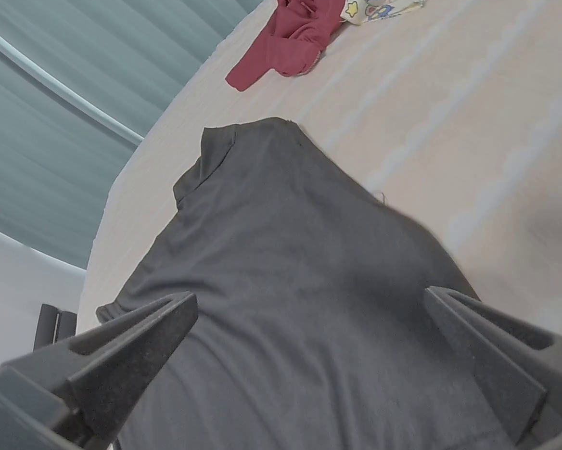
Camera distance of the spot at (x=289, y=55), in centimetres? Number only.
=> 30.8
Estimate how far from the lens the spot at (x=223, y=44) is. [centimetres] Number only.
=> 89.1
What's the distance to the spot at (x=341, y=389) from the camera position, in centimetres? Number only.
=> 14.8
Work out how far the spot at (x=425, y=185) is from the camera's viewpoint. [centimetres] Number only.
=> 15.9
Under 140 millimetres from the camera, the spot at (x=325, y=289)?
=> No
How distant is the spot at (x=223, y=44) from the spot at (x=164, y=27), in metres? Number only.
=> 0.554
